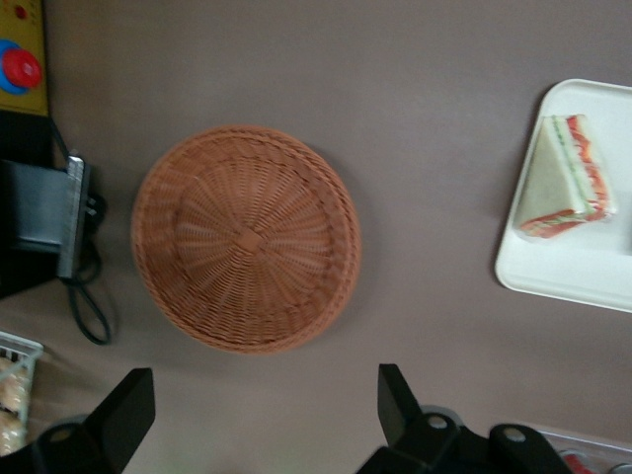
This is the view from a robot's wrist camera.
Can you tell if the spot at (162, 224) is more than 80 cm away from the camera?
Answer: nope
Give me the direct distance from the tray at pixel (573, 277) to the spot at (143, 364). Measure in cm. Roughly is fine.
Answer: Approximately 63 cm.
Compared with the spot at (95, 39), is the spot at (143, 364) closer to the camera?
Answer: nope
The spot at (309, 350) from the spot at (162, 224), distance? Measure in cm. Roughly is fine.
Answer: Approximately 27 cm.
What is the distance between the spot at (224, 164) and the spot at (316, 122), measured point to point? Measure in cm. Roughly is fine.
Answer: I get 13 cm.
Is the tray at pixel (573, 277) at less than 80 cm from the camera?
Answer: yep
Checking: how far is the spot at (309, 350) from my camera right now? Measure in cm. Roughly is fine.
Answer: 56 cm or so.
